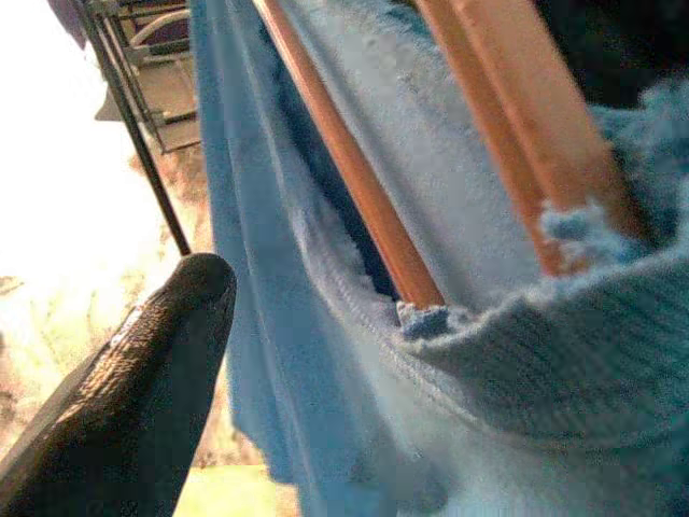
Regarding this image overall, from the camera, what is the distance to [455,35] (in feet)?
0.231

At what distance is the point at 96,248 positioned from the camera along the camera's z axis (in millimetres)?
1007

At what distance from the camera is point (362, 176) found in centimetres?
10.4

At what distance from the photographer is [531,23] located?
6.6 centimetres

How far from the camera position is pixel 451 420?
8.1 cm

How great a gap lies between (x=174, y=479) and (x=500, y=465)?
5.5 cm

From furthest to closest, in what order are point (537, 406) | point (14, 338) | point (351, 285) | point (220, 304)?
1. point (14, 338)
2. point (351, 285)
3. point (220, 304)
4. point (537, 406)

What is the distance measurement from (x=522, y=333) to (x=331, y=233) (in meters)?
0.068

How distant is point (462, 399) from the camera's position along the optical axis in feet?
0.243

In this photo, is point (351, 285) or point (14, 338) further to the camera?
point (14, 338)

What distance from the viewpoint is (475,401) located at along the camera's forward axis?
0.235 ft

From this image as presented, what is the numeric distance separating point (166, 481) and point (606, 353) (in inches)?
2.71

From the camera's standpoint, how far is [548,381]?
0.062 meters

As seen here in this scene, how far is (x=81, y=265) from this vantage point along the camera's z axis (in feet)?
3.200

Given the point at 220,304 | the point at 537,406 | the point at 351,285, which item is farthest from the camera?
the point at 351,285

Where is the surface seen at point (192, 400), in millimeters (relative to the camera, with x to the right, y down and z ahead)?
(-27, 25, 76)

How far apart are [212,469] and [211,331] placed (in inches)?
28.83

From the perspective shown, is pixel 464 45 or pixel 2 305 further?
pixel 2 305

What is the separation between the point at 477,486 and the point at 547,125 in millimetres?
66

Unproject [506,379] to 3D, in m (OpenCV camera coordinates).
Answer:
(0.023, 0.018, 0.065)

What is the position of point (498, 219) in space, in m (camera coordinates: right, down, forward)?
(0.026, -0.007, 0.077)

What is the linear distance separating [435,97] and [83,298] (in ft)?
3.351

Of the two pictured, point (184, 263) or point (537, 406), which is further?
point (184, 263)
